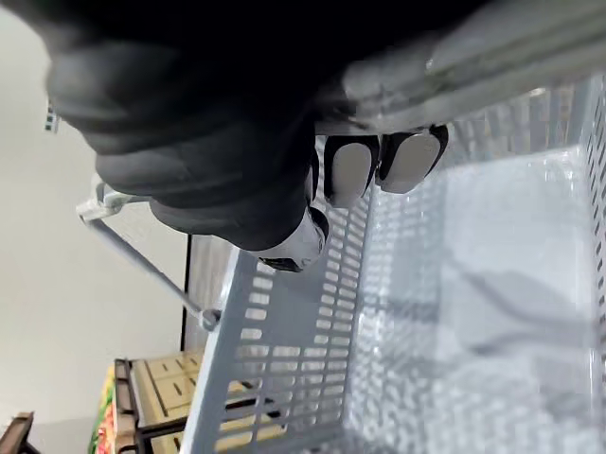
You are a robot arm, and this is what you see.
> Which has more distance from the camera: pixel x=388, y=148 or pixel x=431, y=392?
pixel x=431, y=392
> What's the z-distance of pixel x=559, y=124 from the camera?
240 mm
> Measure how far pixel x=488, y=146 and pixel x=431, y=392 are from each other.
246 mm
